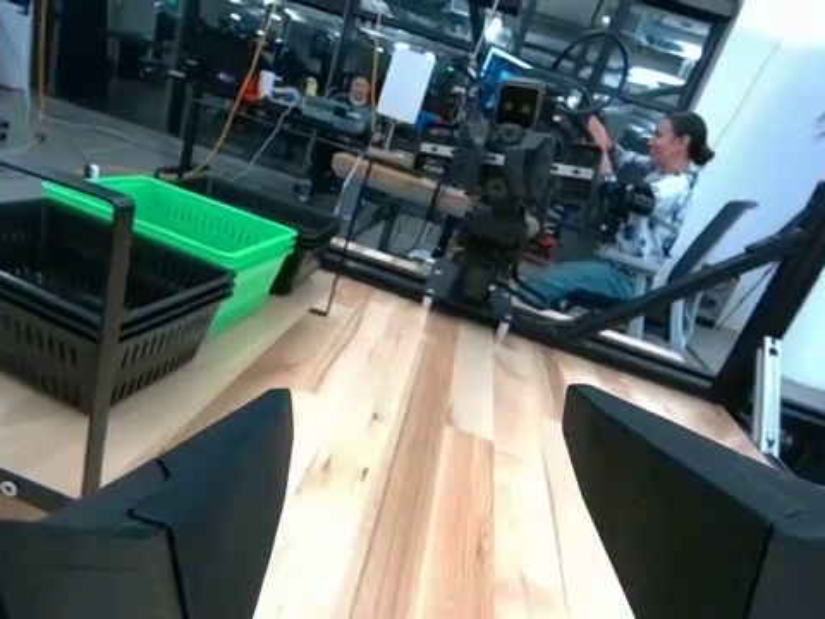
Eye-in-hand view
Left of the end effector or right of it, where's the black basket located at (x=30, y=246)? My answer: left.
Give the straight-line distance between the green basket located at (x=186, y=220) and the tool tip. Around 41.7 cm to the green basket located at (x=186, y=220).
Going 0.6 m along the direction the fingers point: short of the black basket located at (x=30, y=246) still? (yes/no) no
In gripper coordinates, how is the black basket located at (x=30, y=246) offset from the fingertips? The fingertips will meet the black basket located at (x=30, y=246) after a gripper-frame move of 24.5 cm left, 2.8 cm down and 26.9 cm forward.
